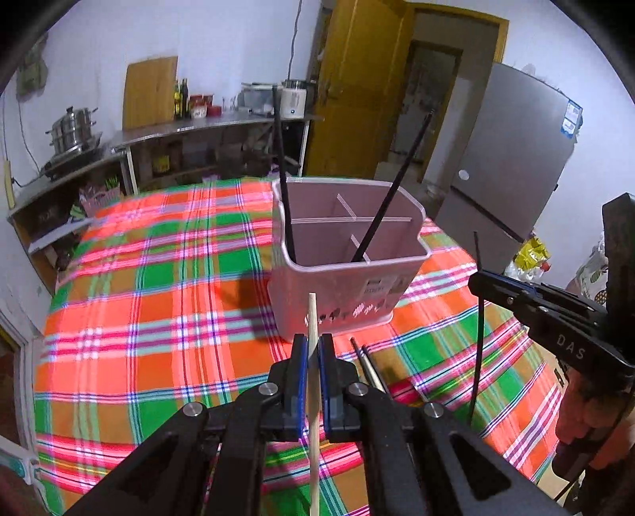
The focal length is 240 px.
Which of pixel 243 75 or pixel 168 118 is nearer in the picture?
pixel 168 118

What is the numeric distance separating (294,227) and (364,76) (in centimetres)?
178.2

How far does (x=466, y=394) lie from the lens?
232 millimetres

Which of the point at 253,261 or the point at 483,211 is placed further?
the point at 483,211

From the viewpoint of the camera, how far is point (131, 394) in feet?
0.565

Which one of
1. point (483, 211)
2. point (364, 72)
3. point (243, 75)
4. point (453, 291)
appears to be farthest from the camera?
point (364, 72)

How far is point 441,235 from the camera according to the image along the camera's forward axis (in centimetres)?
45.8

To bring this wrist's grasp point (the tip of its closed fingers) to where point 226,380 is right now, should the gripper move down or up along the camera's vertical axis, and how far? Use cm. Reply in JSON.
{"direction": "down", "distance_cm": 6.6}

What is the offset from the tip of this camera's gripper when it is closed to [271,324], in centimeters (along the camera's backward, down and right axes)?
(-13.9, 1.8, -4.8)

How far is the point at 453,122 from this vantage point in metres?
2.102

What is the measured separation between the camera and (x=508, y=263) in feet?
3.083

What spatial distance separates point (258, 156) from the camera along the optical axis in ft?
4.772

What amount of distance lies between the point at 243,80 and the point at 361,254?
5.428 feet

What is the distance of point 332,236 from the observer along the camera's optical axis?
0.742 ft

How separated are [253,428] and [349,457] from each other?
0.579 ft

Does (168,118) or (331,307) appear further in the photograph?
(168,118)

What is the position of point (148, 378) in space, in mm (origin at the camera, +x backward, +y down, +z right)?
(-190, 102, -168)

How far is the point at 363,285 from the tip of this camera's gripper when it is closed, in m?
0.106

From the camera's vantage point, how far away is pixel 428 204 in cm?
237.3

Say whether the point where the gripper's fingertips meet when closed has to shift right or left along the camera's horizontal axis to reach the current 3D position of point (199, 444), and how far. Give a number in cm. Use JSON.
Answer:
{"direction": "left", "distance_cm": 3.3}

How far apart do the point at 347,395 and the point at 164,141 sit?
5.151ft

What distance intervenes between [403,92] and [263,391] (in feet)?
12.412

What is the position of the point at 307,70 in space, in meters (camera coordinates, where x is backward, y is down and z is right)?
(-1.337, -1.555, -0.052)

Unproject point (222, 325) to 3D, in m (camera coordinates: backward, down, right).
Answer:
(-0.253, 0.053, -0.102)

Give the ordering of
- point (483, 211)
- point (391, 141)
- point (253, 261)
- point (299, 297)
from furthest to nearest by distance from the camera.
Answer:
point (391, 141) → point (483, 211) → point (253, 261) → point (299, 297)

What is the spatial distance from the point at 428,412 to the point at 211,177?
5.269 feet

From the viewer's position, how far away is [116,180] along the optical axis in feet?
2.616
